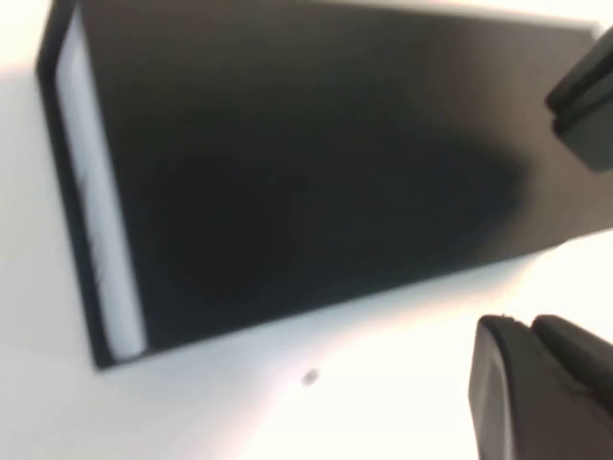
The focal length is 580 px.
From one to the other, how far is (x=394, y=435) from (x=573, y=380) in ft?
0.256

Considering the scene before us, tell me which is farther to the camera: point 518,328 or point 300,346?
point 300,346

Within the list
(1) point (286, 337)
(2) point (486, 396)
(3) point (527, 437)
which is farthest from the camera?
(1) point (286, 337)

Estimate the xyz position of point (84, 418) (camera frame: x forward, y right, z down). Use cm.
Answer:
(12.3, -4.6, 3.8)

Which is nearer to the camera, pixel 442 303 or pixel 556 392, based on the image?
pixel 556 392

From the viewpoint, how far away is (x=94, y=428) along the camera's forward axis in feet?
0.405

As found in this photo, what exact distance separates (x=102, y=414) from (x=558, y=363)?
0.300 feet

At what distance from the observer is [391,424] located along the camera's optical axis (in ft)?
0.517

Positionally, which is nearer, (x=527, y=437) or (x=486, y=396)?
(x=527, y=437)

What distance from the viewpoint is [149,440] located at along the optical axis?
0.420 ft

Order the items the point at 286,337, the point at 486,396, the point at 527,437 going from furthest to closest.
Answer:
the point at 286,337, the point at 486,396, the point at 527,437

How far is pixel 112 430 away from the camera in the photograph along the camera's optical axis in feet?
0.410

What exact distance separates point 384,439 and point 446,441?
22mm

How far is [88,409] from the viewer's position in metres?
0.124

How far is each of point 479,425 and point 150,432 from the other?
0.070 meters

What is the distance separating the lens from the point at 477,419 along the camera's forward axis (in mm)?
111

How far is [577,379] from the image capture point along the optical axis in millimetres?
89

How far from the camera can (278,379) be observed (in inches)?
5.72

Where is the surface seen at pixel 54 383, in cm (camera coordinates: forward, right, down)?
(12.3, -5.2, 3.1)

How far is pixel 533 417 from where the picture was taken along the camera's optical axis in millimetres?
77

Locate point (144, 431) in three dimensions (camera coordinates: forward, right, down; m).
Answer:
(0.128, -0.035, 0.043)

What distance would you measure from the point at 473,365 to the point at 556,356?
25 mm

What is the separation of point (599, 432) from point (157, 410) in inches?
3.58
